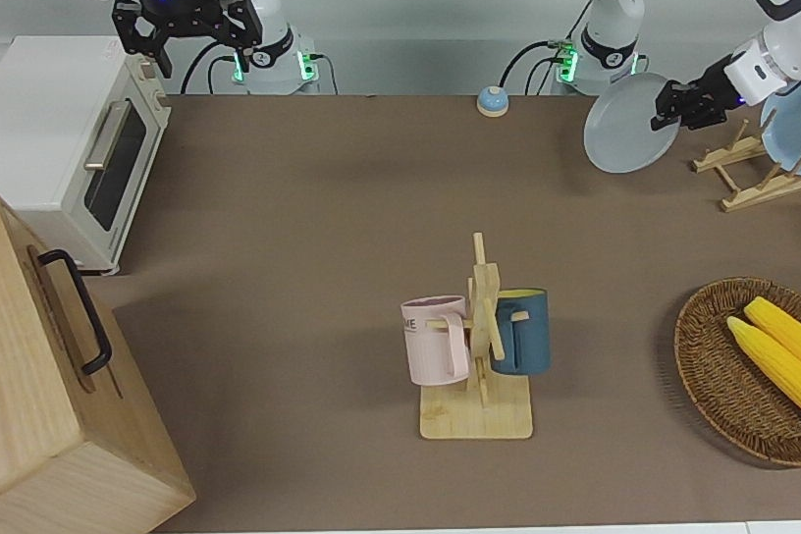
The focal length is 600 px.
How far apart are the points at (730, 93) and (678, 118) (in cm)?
11.7
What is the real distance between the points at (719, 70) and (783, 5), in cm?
12.3
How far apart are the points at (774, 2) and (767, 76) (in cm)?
9.5
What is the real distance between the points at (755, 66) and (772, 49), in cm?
2.9
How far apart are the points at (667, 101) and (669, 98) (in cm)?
0.8
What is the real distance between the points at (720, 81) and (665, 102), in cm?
8.4
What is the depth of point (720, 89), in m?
0.876
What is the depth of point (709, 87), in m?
0.888
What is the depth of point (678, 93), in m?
0.920
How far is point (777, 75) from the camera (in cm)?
81.6
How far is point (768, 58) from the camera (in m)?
0.811
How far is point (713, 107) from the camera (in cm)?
93.2
